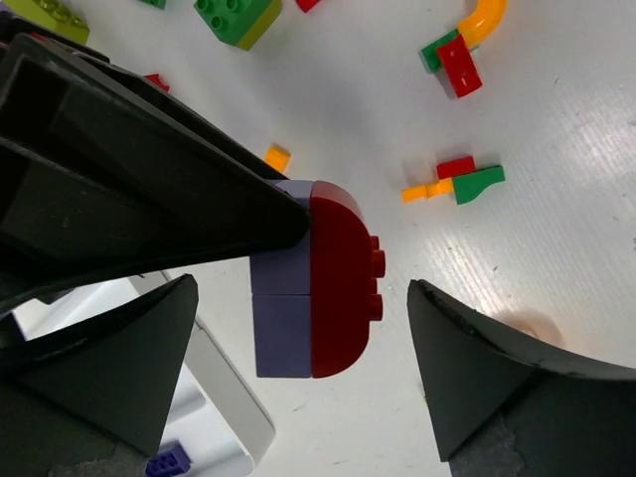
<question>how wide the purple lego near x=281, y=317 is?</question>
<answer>Approx. 1.8 centimeters</answer>
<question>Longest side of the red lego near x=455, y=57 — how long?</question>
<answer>Approx. 3.2 centimeters</answer>
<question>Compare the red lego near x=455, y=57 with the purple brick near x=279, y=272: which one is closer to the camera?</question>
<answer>The purple brick</answer>
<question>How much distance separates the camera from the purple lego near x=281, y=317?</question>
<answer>Approx. 12.6 centimeters</answer>
